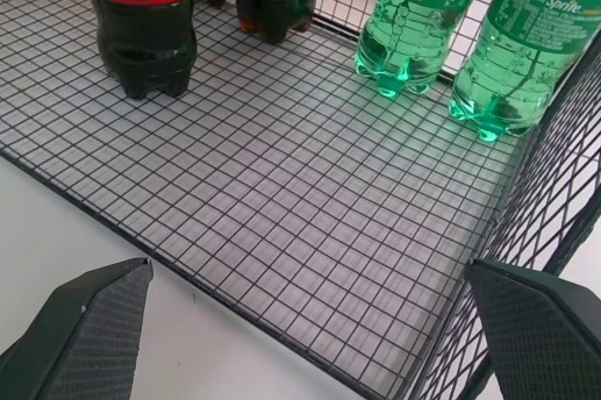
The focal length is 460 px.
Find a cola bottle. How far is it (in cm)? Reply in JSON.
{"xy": [148, 14], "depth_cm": 25.7}
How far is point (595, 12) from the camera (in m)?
0.249
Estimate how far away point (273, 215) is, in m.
0.259
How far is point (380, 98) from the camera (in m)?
0.342
